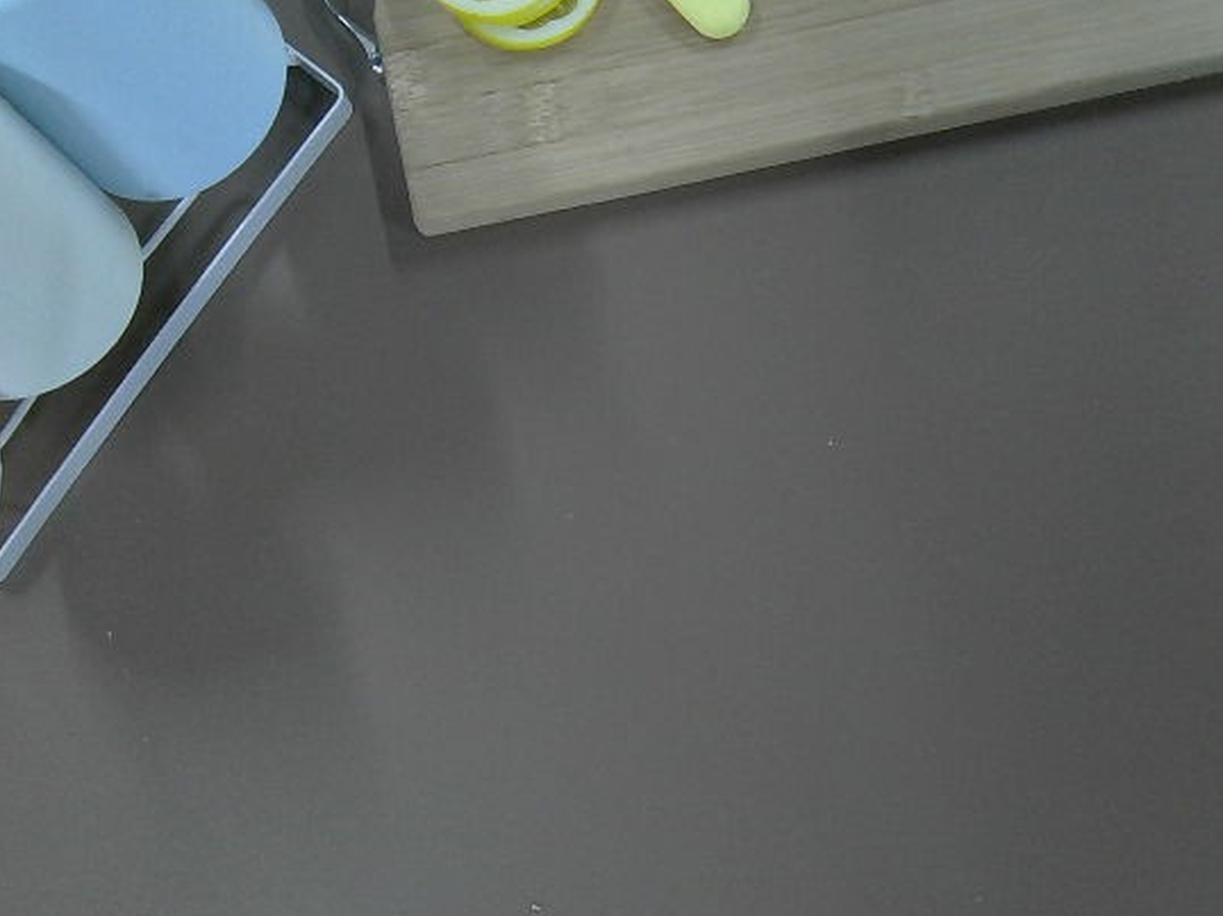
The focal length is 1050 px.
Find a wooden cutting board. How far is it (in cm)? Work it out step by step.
Pixel: (878, 42)
Opposite edges: (389, 87), (1137, 87)
Size in pixels = 1137 - 389 = 748 px
Physical size ~ 27.4 cm
Depth = focal length * physical size / size in pixels = 1050 * 27.4 / 748 = 38.5 cm
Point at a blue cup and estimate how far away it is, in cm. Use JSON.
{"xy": [135, 48], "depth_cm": 27.0}
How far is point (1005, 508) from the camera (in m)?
0.389
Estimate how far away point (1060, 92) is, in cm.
38.2
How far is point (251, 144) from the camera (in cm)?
31.2
